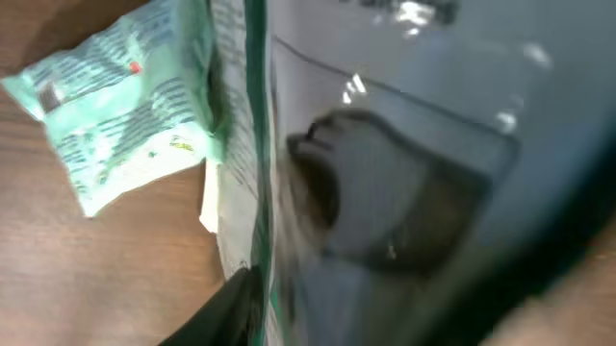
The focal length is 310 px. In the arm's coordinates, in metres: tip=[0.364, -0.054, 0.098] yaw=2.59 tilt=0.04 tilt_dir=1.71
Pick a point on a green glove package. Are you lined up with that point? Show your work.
Green glove package: pixel (114, 92)
Going straight down, the gripper lands at: (301, 151)
Offset right in the picture: about -0.097 m
Offset up in the picture: about 0.039 m
Picture right, in the arm's axes = (cos(yaw), sin(yaw)) = (cos(2.59), sin(2.59)) = (-0.852, 0.524)
Picture up, in the arm's axes = (-sin(yaw), cos(yaw)) = (-0.524, -0.852)
Move = offset right * picture right + offset up * picture up = -0.097 * (-0.852, 0.524) + 0.039 * (-0.524, -0.852) = (0.062, -0.084) m
Target = tip + move = (0.364, -0.054) + (0.062, -0.084) = (0.426, -0.138) m
Distance to move = sqrt(0.062^2 + (-0.084)^2) = 0.104 m
Lined up (within 0.02 m)? 0.104 >= 0.02, so no
